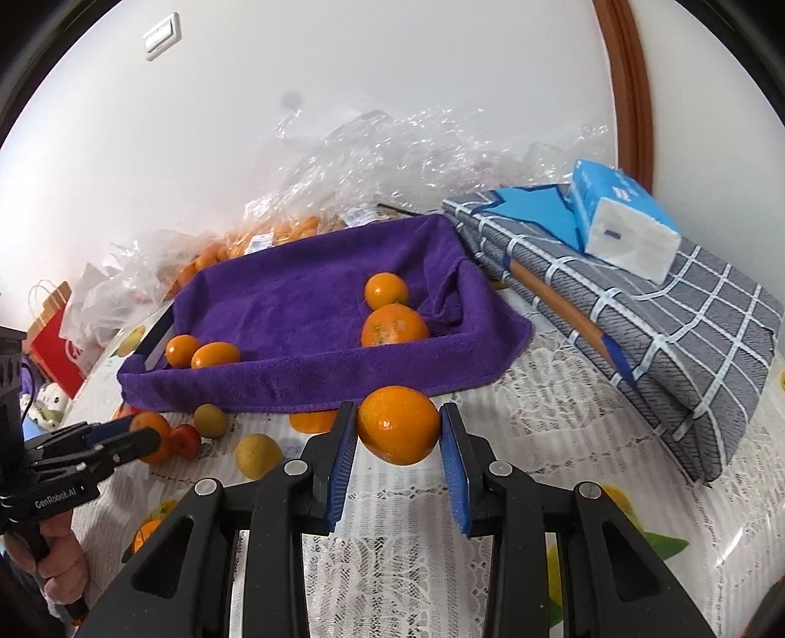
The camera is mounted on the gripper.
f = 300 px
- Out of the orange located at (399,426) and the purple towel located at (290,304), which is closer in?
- The orange
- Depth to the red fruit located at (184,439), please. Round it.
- 16 cm
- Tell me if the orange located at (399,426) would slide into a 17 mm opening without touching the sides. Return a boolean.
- False
